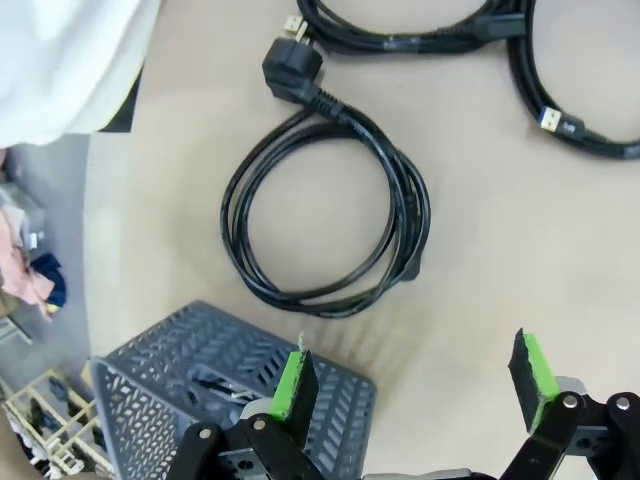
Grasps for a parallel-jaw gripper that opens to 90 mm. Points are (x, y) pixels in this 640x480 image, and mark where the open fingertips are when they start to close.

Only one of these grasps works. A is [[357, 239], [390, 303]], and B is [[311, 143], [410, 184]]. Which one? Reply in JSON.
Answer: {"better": "A", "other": "too_narrow"}

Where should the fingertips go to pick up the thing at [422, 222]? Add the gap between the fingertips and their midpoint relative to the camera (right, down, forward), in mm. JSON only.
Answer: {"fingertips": [[357, 161], [383, 102]], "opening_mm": 45, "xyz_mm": [33, -77, 235]}

